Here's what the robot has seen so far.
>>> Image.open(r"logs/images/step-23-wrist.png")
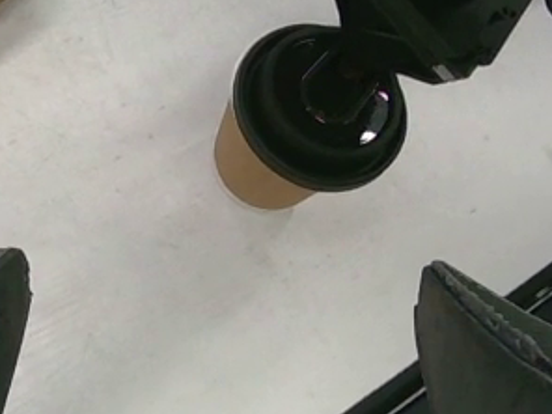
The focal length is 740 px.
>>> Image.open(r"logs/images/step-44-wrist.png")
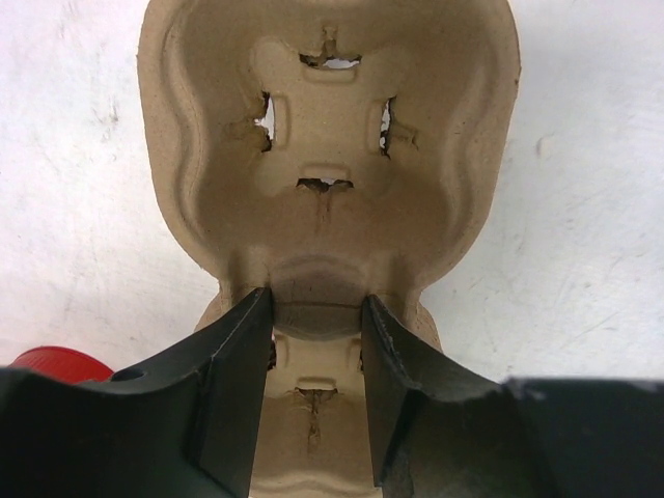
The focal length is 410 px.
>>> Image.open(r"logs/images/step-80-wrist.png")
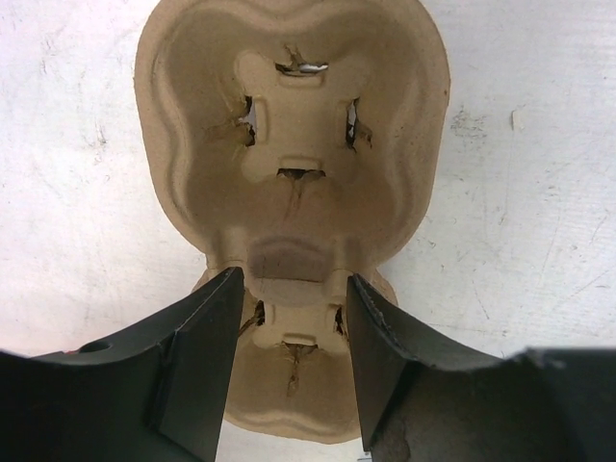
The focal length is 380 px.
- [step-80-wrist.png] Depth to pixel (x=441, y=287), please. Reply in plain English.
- I'd say 0.228 m.
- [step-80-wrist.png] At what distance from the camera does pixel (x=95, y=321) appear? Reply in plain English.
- I'd estimate 0.281 m.
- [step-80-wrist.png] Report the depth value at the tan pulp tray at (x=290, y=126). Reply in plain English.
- I'd say 0.160 m.
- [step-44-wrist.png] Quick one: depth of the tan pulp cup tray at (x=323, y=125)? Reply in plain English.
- 0.149 m from the camera.
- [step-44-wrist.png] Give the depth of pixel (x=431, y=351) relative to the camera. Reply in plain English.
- Around 0.091 m.
